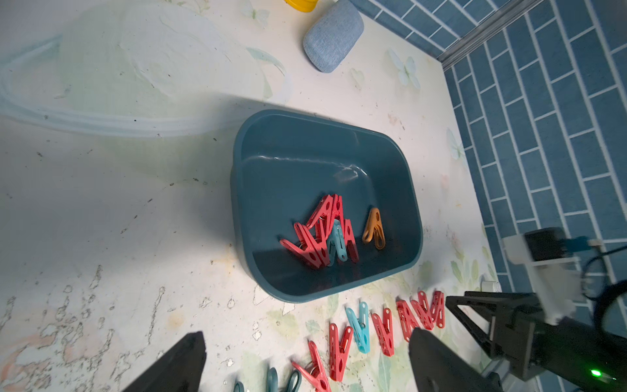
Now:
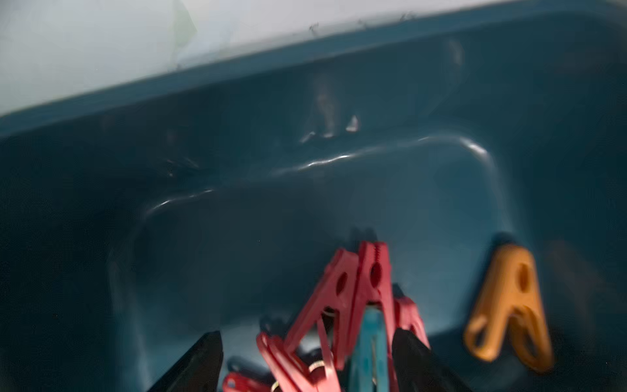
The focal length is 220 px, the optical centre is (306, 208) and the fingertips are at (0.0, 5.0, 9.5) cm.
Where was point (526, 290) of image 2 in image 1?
[378, 220]
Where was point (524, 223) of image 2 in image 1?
[377, 200]
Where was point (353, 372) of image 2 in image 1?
[330, 241]
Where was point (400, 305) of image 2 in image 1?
[345, 219]
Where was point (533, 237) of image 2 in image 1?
[379, 205]
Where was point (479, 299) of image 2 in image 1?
[366, 225]
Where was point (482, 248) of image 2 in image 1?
[366, 209]
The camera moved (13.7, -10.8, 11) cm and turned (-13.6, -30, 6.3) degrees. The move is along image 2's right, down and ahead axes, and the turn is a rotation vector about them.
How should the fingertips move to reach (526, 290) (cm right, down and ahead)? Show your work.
Match in image 1: (378, 220)
Lens distortion: small
With the camera's turn undone = (378, 220) rotated by (13.6, 30, -6.3) degrees = (554, 139)
Shift in y = 139 − 290 = -151 px
Pixels from centre = 139 − 208 = -69 px
Depth = (focal length × move down − pixels from centre × move ahead) ÷ shift = (220 × (-10.8) − (-69) × 11) ÷ (-151) = (-2376 − (-759)) ÷ (-151) = -1617 ÷ (-151) = 10.7 cm
Right of the camera ≈ 10.8 cm
Down from the camera ≈ 3.7 cm
From the fingertips = (right, down, depth) − fingertips = (10.8, 3.7, 10.7) − (0.0, 5.0, 9.5) = (10.8, -1.3, 1.2) cm
Would closing now pinch that exact spot? no
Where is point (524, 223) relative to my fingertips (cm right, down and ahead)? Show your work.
Match in image 1: (377, 200)
Lens distortion: small
With the camera's turn undone = (377, 200) rotated by (13.6, 30, -6.3) degrees = (554, 109)
Shift in y = 109 − 223 = -114 px
Pixels from centre = 109 − 208 = -99 px
Depth = (focal length × move down − pixels from centre × move ahead) ÷ shift = (220 × (-10.8) − (-99) × 11) ÷ (-114) = (-2376 − (-1089)) ÷ (-114) = -1287 ÷ (-114) = 11.3 cm
Right of the camera = (x − centre x) × depth ÷ focal length = (524 − 306) × 11.3 ÷ 220 = 11.2 cm
Down from the camera = (y − centre y) × depth ÷ focal length = (223 − 208) × 11.3 ÷ 220 = 0.8 cm
From the fingertips = (right, down, depth) − fingertips = (11.2, 0.8, 11.3) − (0.0, 5.0, 9.5) = (11.2, -4.2, 1.8) cm
Would closing now pinch that exact spot? no
